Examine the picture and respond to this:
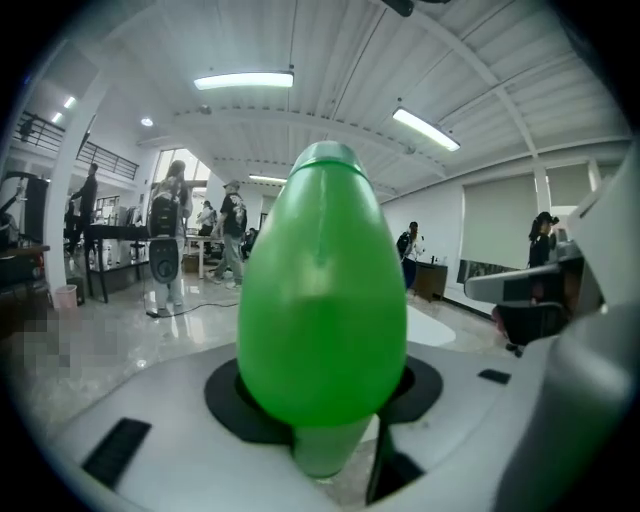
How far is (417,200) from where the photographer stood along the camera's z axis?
11.806ft

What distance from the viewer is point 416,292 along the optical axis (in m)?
3.093

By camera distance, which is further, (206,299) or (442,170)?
(442,170)

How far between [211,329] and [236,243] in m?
1.344

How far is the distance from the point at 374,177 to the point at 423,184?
128.3 centimetres

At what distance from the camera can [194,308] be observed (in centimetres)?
136.8

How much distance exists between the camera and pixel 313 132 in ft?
7.475

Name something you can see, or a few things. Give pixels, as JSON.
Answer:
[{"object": "bottle", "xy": [322, 300]}]

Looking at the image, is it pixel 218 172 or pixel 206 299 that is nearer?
pixel 206 299

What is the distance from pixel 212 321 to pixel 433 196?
4.812 metres

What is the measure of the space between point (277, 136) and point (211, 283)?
3016 millimetres

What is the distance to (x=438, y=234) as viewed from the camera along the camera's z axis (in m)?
3.020

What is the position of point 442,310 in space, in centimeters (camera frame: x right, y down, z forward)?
(218.2, 97.4, 221.1)

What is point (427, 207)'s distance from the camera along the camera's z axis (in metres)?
3.306

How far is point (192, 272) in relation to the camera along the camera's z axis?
2.612 meters

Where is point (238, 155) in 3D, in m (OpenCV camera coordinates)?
(-2.112, -2.582, 3.138)

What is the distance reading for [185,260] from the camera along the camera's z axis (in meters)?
2.551

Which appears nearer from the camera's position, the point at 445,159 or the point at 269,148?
the point at 445,159
